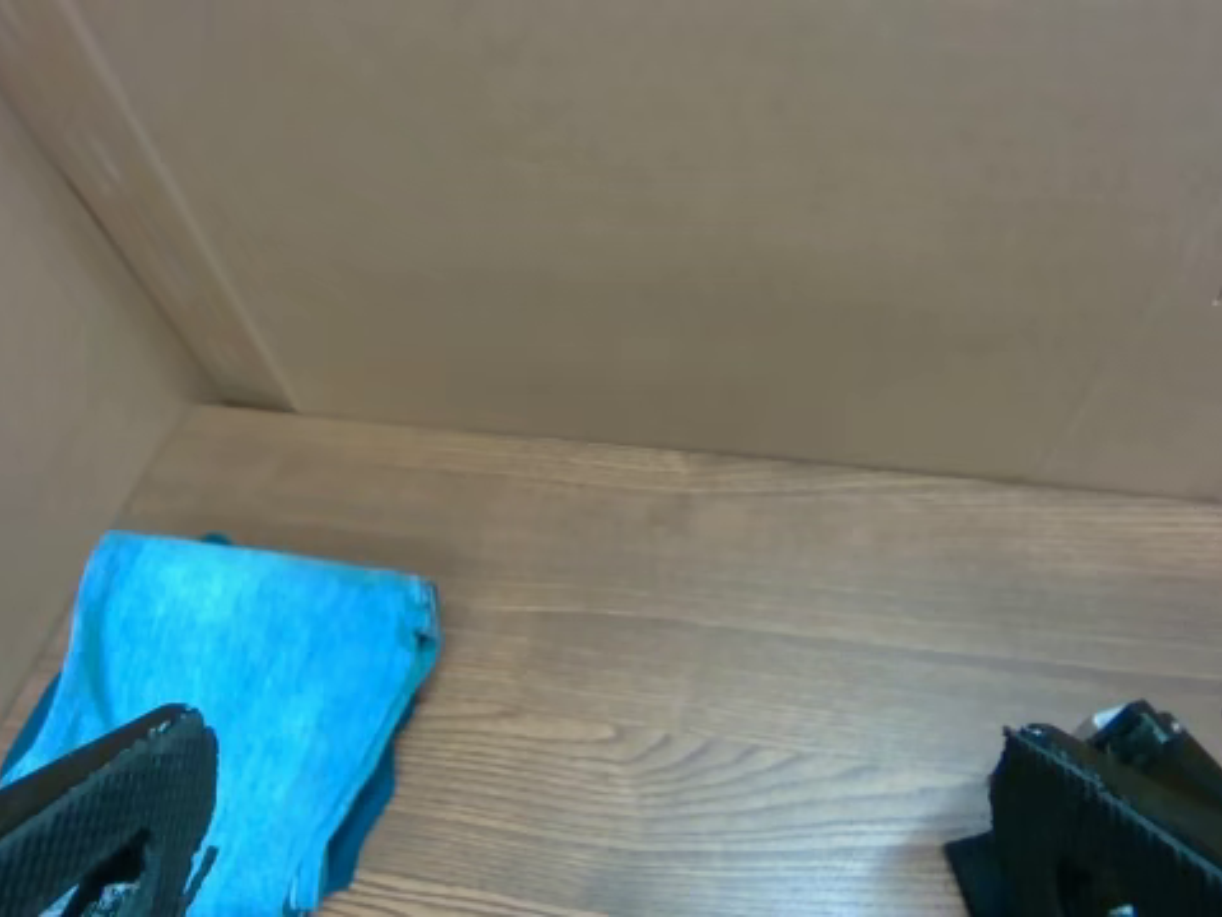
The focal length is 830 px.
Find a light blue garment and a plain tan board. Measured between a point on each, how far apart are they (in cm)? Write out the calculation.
Light blue garment: pixel (271, 638), depth ≈ 56.1 cm
Plain tan board: pixel (1, 378), depth ≈ 60.6 cm
Offset in the image plane ≈ 28.5 cm
Depth offset = 60.6 - 56.1 = 4.5 cm
Total distance = √(offset in the image plane² + depth offset²) = √(28.5² + 4.5²) = 28.9 cm
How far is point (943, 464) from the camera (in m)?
0.707
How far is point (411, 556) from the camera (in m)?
0.704
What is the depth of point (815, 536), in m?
0.692
